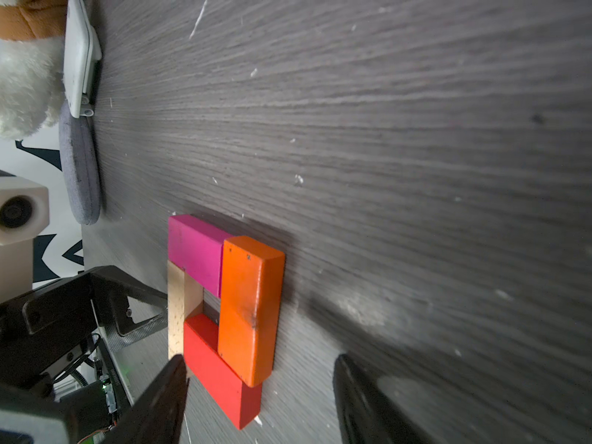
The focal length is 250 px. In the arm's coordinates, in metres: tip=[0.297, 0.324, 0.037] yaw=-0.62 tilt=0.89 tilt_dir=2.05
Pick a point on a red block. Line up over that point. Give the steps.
Red block: at (236, 398)
Going straight down, the gripper lands at: (302, 343)
Gap right in the picture ≈ -0.029 m
Gap up in the picture ≈ -0.034 m
Picture right, in the arm's axes = (cos(yaw), sin(yaw)) = (cos(-0.62), sin(-0.62)) = (0.814, -0.581)
Picture up, in the arm's axes = (-sin(yaw), cos(yaw)) = (0.581, 0.814)
Move = gap right * picture right + gap up * picture up = -0.029 * (0.814, -0.581) + (-0.034) * (0.581, 0.814) = (-0.043, -0.011) m
New position = tip + move = (0.297, 0.324) + (-0.043, -0.011) = (0.254, 0.313) m
Distance to move = sqrt((-0.043)^2 + (-0.011)^2) = 0.044 m
Lined up to begin with (within 0.02 m)? 0.044 >= 0.02, so no
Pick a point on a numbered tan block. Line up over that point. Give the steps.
Numbered tan block: at (185, 293)
Going straight down, the gripper lands at: (302, 343)
Gap right in the picture ≈ -0.081 m
Gap up in the picture ≈ 0.003 m
Picture right, in the arm's axes = (cos(yaw), sin(yaw)) = (cos(-0.62), sin(-0.62)) = (0.814, -0.581)
Picture up, in the arm's axes = (-sin(yaw), cos(yaw)) = (0.581, 0.814)
Move = gap right * picture right + gap up * picture up = -0.081 * (0.814, -0.581) + 0.003 * (0.581, 0.814) = (-0.064, 0.050) m
New position = tip + move = (0.297, 0.324) + (-0.064, 0.050) = (0.233, 0.374) m
Distance to move = sqrt((-0.064)^2 + 0.050^2) = 0.081 m
Lined up to begin with (within 0.02 m)? 0.081 >= 0.02, so no
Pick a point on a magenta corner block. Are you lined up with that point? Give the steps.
Magenta corner block: at (197, 239)
Going straight down, the gripper lands at: (302, 343)
Gap right in the picture ≈ -0.060 m
Gap up in the picture ≈ 0.037 m
Picture right, in the arm's axes = (cos(yaw), sin(yaw)) = (cos(-0.62), sin(-0.62)) = (0.814, -0.581)
Picture up, in the arm's axes = (-sin(yaw), cos(yaw)) = (0.581, 0.814)
Move = gap right * picture right + gap up * picture up = -0.060 * (0.814, -0.581) + 0.037 * (0.581, 0.814) = (-0.027, 0.065) m
New position = tip + move = (0.297, 0.324) + (-0.027, 0.065) = (0.270, 0.389) m
Distance to move = sqrt((-0.027)^2 + 0.065^2) = 0.070 m
Lined up (within 0.02 m)? 0.070 >= 0.02, so no
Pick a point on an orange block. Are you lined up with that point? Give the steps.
Orange block: at (254, 264)
Going straight down, the gripper lands at: (302, 343)
Gap right in the picture ≈ -0.014 m
Gap up in the picture ≈ 0.033 m
Picture right, in the arm's axes = (cos(yaw), sin(yaw)) = (cos(-0.62), sin(-0.62)) = (0.814, -0.581)
Picture up, in the arm's axes = (-sin(yaw), cos(yaw)) = (0.581, 0.814)
Move = gap right * picture right + gap up * picture up = -0.014 * (0.814, -0.581) + 0.033 * (0.581, 0.814) = (0.008, 0.035) m
New position = tip + move = (0.297, 0.324) + (0.008, 0.035) = (0.305, 0.359) m
Distance to move = sqrt(0.008^2 + 0.035^2) = 0.036 m
Lined up (within 0.02 m)? 0.036 >= 0.02, so no
